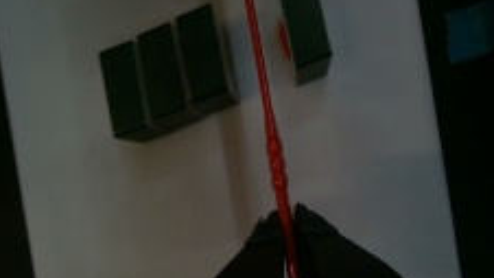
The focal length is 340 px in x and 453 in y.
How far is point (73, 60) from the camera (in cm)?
20.7
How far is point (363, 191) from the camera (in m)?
0.200
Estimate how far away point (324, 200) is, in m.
0.201
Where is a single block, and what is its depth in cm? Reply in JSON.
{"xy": [304, 25], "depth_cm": 17.0}
